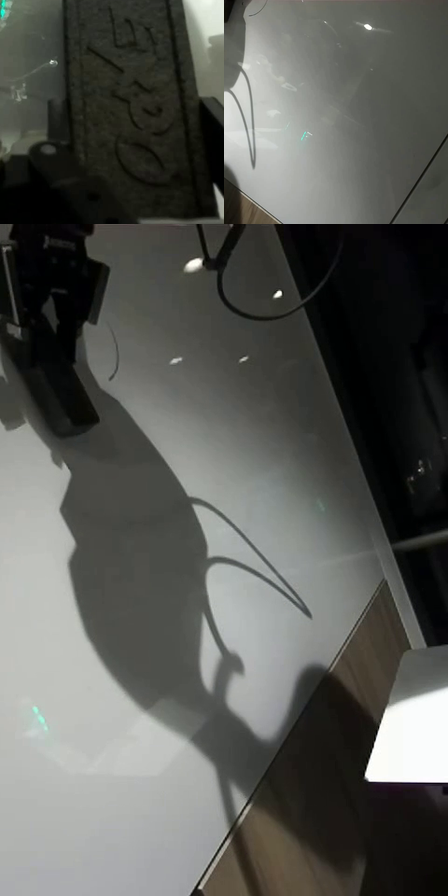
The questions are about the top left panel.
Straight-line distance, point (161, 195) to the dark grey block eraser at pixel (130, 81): 43 mm.
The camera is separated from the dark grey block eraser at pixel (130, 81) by 164 mm.
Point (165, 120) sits 161 mm from the camera.
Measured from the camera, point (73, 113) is 157 mm away.
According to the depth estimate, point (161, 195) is 149 mm from the camera.
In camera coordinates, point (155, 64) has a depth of 169 mm.
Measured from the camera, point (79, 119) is 157 mm away.
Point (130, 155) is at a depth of 154 mm.
